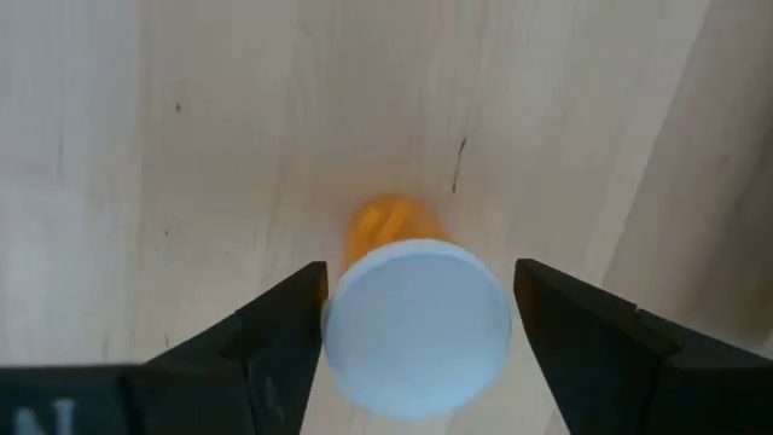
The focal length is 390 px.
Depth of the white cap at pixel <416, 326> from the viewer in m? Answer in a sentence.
The distance from the camera to the white cap at pixel <416, 326> comes out to 0.086 meters.
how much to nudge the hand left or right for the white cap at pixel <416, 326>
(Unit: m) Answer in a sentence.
Compared with the fingertips, the white cap at pixel <416, 326> sits off to the side by 0.004 meters to the left.
